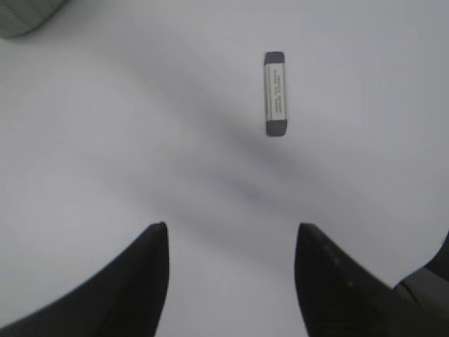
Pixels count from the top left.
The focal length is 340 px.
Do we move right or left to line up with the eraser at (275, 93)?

right

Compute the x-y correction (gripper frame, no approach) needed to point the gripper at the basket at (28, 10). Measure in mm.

left: 132 and up: 83

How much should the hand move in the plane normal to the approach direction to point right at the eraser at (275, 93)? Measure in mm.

right: 36 and up: 24

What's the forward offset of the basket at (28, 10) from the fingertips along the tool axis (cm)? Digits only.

14.7

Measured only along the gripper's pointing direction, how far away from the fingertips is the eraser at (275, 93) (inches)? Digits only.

6.8

